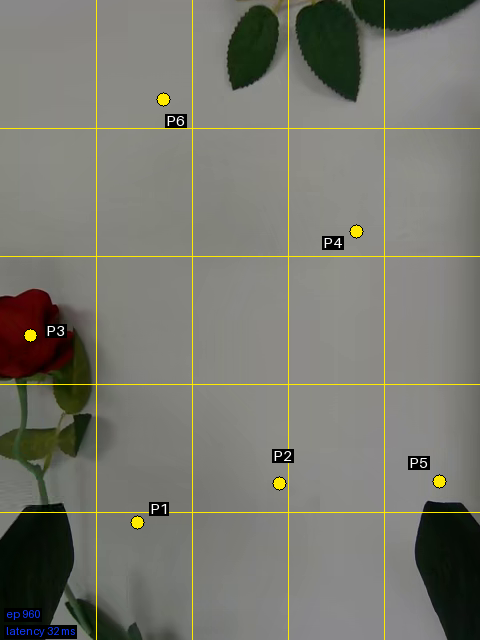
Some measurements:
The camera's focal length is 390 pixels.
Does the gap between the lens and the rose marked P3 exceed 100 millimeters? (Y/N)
Y.
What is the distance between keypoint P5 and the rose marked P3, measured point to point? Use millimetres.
Around 285 millimeters, point to point.
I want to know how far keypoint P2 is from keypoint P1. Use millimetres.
Estimated: 138 millimeters.
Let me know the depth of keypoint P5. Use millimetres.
I'd estimate 224 millimeters.
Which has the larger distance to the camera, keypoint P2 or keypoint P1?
I think keypoint P1.
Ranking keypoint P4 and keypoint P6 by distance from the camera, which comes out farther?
Keypoint P6, by depth.
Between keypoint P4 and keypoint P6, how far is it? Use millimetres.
My estimate is 172 millimeters.
